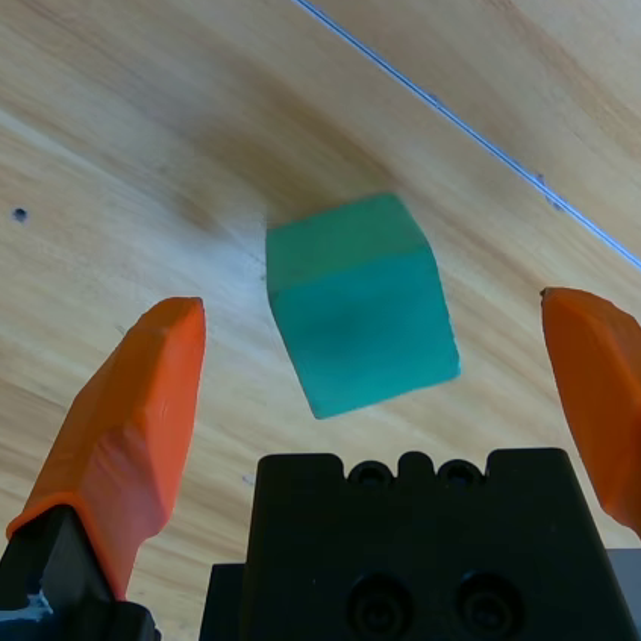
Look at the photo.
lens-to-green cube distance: 6 inches.
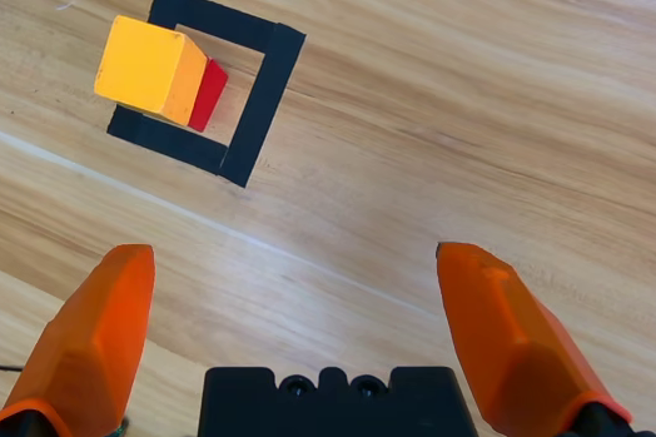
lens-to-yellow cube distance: 9 inches.
